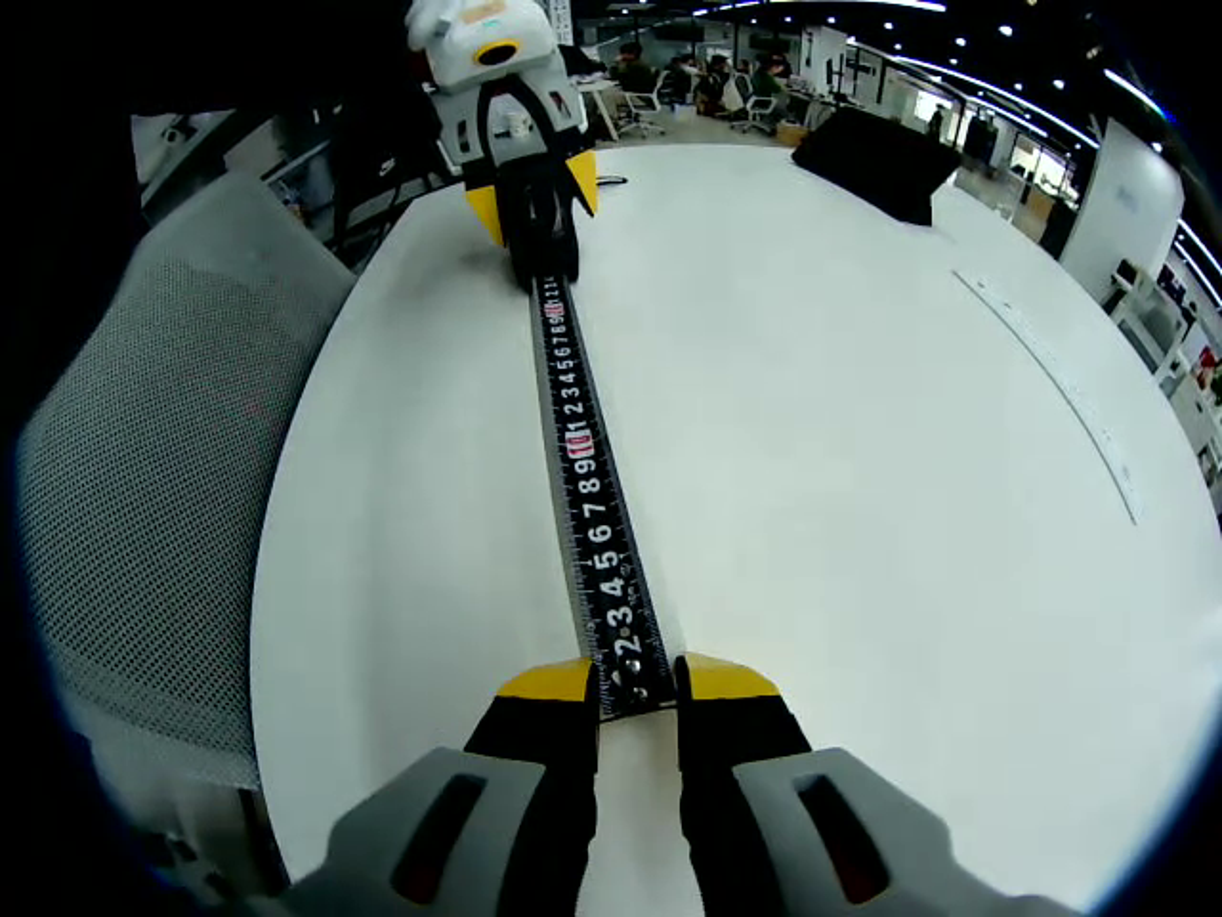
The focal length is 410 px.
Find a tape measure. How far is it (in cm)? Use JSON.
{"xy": [613, 610], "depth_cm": 13.0}
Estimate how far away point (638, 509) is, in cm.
15.8
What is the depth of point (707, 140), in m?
2.96
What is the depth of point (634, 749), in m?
0.11
